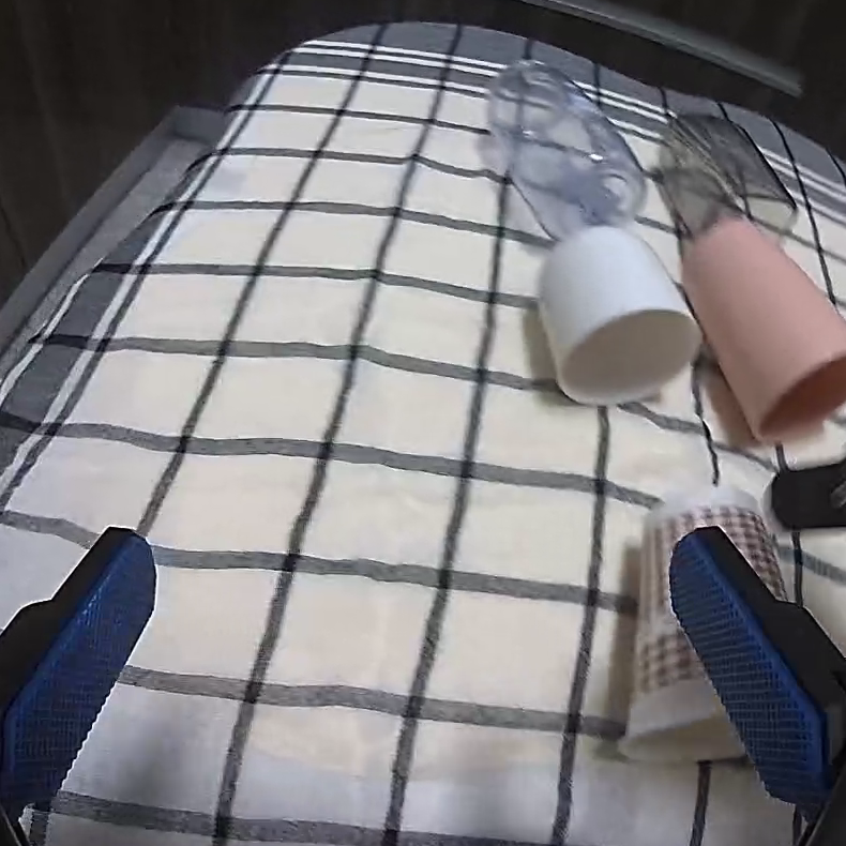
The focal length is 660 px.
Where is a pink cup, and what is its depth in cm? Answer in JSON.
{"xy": [791, 361], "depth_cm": 26.4}
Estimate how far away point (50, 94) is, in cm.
72.0
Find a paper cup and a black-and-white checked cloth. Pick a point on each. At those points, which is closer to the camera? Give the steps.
Paper cup: at (619, 327), depth ≈ 26.5 cm
Black-and-white checked cloth: at (351, 782), depth ≈ 19.0 cm
Compare the depths: 19.0 < 26.5
Closer: black-and-white checked cloth
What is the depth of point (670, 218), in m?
0.41
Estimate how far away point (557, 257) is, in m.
0.30
